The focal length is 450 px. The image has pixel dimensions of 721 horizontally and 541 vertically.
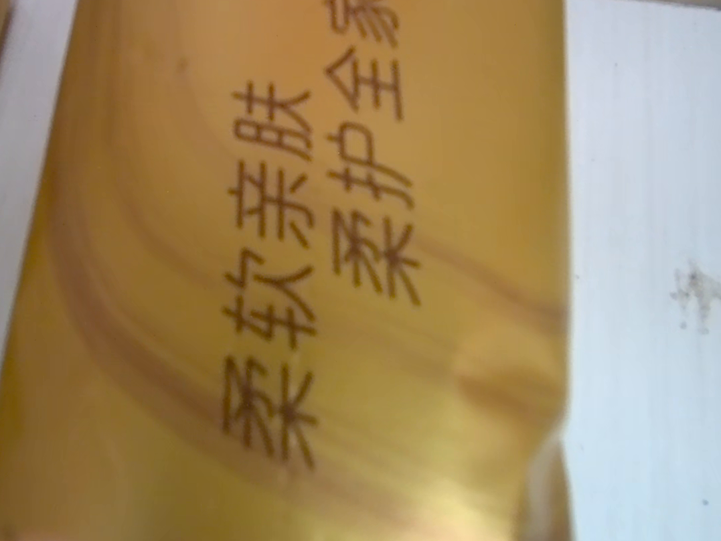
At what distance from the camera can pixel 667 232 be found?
148 mm

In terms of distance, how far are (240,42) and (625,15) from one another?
148 millimetres

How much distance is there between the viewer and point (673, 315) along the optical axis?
0.144 m

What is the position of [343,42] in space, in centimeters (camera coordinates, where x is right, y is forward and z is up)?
(-0.3, 5.8, 2.8)

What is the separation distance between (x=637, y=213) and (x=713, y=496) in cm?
6.9

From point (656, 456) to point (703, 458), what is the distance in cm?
1.2

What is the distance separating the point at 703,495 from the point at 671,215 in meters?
0.068

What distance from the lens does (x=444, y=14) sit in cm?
6.4

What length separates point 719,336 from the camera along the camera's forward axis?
145 mm

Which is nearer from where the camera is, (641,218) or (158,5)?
(158,5)

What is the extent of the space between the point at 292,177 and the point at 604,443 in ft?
0.387

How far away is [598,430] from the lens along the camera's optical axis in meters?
0.135

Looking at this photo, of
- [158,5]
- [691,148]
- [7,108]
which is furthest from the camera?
[691,148]

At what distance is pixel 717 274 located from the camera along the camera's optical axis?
14.8 cm

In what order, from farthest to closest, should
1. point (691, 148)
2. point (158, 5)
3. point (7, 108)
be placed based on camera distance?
1. point (691, 148)
2. point (7, 108)
3. point (158, 5)

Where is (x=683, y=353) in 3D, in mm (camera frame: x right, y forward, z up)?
(83, 142, -20)

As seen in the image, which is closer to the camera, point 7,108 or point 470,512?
point 470,512

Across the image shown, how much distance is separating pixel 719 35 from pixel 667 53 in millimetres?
17

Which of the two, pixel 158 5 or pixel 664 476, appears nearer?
pixel 158 5

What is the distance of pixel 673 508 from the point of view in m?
0.135

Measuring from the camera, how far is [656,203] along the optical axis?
5.85 inches

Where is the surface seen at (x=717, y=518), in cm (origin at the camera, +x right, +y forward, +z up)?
(8.4, 13.6, -5.6)

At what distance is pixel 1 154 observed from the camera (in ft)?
0.393
